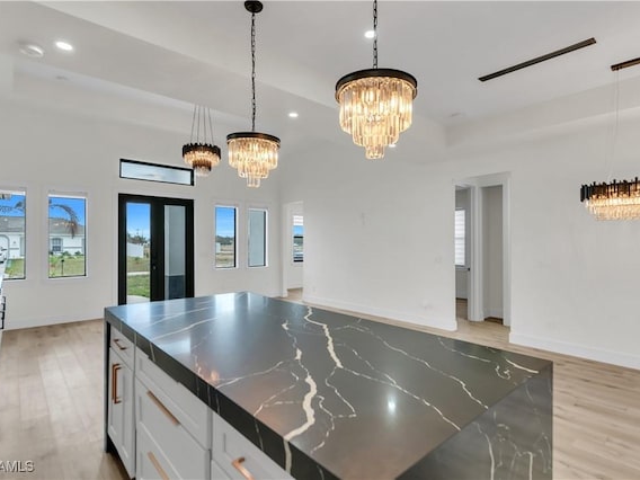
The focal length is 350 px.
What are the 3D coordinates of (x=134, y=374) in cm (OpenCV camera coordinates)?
(-96, 70, 183)

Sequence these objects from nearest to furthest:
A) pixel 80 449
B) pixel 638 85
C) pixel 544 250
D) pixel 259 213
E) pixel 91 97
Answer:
pixel 80 449 < pixel 638 85 < pixel 544 250 < pixel 91 97 < pixel 259 213

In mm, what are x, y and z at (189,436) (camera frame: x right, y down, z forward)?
(-467, 705, 1263)

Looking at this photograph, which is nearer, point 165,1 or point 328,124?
point 165,1

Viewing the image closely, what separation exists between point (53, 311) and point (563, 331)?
7.47 m

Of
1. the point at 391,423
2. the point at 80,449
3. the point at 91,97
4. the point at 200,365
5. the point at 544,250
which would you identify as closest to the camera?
the point at 391,423

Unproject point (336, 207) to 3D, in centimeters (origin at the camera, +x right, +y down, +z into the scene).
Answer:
(33, -66, 725)

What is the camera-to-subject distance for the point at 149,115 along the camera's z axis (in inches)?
251

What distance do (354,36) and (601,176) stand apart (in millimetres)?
3374

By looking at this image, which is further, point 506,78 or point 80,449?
point 506,78

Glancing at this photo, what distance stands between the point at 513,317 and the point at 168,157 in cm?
655

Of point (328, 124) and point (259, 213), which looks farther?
point (259, 213)

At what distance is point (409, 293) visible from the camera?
6.04 m

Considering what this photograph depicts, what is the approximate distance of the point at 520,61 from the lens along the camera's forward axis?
127 inches

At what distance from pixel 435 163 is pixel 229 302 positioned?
4313 mm

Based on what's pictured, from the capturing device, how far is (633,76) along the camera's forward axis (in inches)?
136

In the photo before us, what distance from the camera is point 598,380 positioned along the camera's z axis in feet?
11.7

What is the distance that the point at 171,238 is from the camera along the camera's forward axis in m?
7.06

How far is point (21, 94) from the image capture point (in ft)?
16.7

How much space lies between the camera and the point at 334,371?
4.12ft

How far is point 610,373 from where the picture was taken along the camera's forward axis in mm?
3753

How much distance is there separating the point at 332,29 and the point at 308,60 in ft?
1.66

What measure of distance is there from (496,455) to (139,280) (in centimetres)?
689
